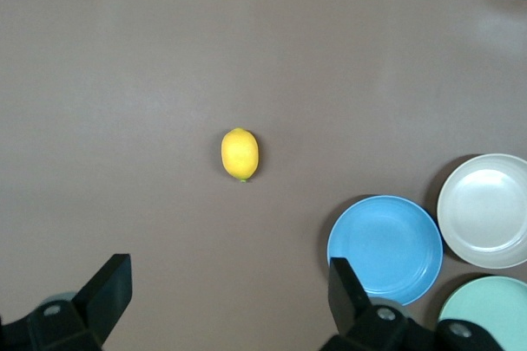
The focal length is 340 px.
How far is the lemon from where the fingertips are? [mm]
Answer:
399 millimeters
